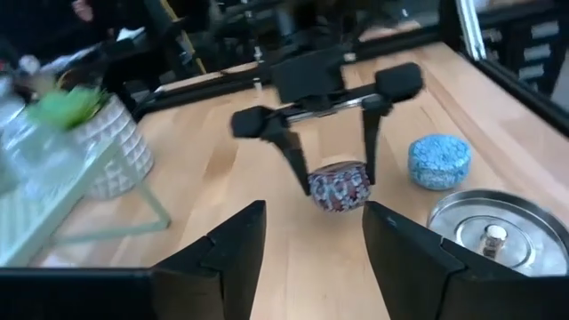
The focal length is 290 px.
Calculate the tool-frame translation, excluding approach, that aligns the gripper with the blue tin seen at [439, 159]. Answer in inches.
Right: 6.0in, down: 1.8in.

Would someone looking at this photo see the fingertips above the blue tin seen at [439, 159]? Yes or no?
No.

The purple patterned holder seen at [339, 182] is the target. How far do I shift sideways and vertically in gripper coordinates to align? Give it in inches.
Right: 1.6in, down: 2.3in.

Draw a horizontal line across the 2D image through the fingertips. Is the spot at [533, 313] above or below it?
Below.

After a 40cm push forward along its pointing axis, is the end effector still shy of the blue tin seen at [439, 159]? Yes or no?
No.

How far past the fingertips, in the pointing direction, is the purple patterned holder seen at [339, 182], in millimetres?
Roughly 159mm.

